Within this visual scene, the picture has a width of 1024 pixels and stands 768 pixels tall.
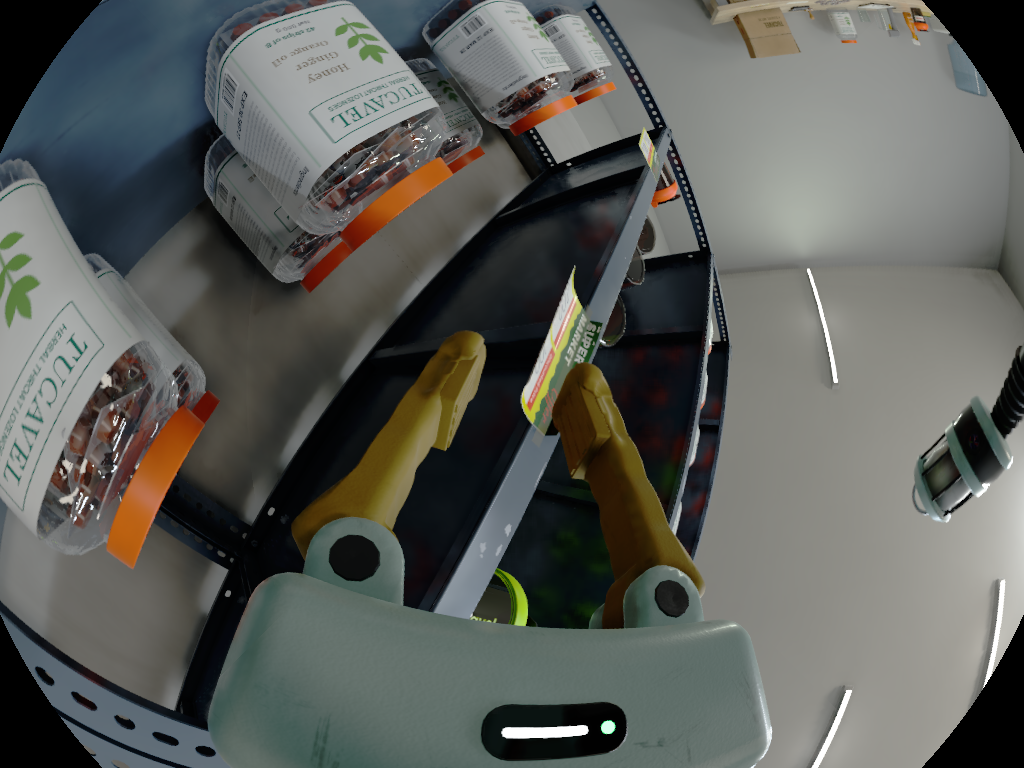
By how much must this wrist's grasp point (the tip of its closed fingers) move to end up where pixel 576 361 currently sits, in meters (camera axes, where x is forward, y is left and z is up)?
(0.109, -0.044, 0.015)

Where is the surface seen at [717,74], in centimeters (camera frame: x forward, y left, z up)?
(125.3, -135.4, 203.9)

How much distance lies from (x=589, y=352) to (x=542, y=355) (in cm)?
6.1

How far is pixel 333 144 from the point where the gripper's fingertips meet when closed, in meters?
0.195

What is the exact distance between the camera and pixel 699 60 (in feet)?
4.046

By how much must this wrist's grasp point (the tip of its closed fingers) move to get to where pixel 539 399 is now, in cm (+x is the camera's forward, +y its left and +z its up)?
(7.8, -1.4, -1.1)

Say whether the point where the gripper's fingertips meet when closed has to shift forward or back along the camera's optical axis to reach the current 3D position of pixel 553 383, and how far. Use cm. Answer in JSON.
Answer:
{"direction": "forward", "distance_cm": 8.9}

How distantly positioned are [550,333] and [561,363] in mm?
30

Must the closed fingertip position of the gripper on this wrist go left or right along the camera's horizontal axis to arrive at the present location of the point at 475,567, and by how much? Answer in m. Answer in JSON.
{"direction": "left", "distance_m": 0.024}

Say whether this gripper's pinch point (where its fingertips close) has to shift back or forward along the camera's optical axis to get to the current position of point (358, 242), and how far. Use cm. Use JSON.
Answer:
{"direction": "forward", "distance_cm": 9.7}

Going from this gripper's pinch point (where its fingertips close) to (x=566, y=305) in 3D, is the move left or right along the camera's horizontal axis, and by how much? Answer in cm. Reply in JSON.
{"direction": "right", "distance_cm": 3.5}

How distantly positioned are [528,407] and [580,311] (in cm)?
9.5

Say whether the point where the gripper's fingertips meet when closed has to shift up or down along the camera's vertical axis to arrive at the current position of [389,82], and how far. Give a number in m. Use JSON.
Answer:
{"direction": "up", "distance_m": 0.223}

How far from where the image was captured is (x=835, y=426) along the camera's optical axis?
1246 millimetres

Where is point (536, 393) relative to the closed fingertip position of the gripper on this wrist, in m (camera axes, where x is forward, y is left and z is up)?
(0.074, -0.012, -0.007)

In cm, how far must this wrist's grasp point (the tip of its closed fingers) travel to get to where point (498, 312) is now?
29.1

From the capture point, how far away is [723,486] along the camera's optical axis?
4.918ft

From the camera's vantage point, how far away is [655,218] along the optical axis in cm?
239.2

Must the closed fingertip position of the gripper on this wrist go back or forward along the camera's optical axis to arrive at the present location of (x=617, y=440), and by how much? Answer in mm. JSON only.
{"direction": "back", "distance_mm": 34}

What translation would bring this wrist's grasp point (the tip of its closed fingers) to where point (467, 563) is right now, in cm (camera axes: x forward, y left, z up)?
(3.3, 2.8, -10.1)
